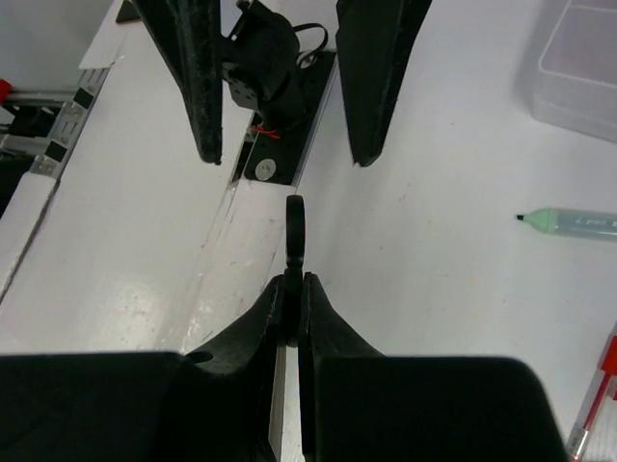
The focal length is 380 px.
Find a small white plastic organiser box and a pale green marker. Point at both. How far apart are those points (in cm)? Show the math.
Small white plastic organiser box: at (575, 91), depth ≈ 31.0 cm
Pale green marker: at (576, 223), depth ≈ 32.1 cm
Gap in the image plane ≈ 10.9 cm
Depth gap = 32.1 - 31.0 = 1.1 cm
Straight-line distance = sqrt(gap in the image plane^2 + depth gap^2) = sqrt(10.9^2 + 1.1^2) = 11.0 cm
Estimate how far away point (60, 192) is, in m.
0.668
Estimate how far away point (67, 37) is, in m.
0.853
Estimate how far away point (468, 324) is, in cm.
33.8
